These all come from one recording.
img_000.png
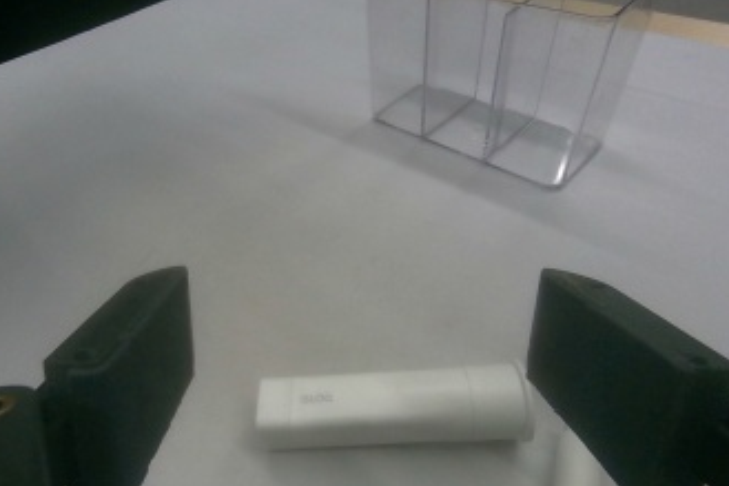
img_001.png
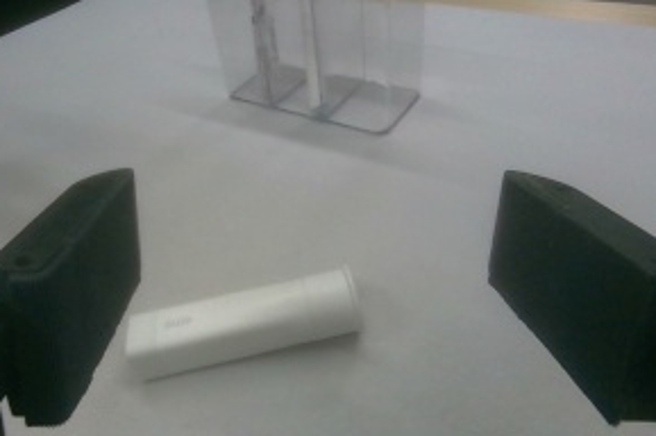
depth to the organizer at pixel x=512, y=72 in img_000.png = 8.8 in
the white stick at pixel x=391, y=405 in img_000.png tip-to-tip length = 3.4 in
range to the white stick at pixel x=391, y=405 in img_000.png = 6.1 in
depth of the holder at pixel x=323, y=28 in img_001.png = 10.9 in
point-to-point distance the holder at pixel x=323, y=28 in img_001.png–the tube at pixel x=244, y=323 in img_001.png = 6.7 in
